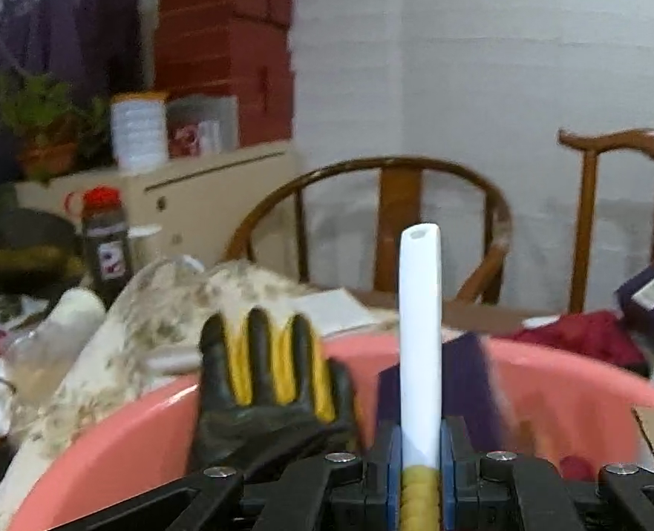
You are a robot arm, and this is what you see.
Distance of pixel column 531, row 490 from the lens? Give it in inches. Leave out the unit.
3.3
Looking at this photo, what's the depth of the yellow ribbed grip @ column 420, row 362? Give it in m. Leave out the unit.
0.137
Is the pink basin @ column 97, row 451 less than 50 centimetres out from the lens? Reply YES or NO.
YES
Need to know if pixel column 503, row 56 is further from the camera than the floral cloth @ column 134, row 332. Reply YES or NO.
YES
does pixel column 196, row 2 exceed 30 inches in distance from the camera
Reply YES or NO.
YES
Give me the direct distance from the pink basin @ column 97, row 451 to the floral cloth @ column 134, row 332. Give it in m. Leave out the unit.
0.173
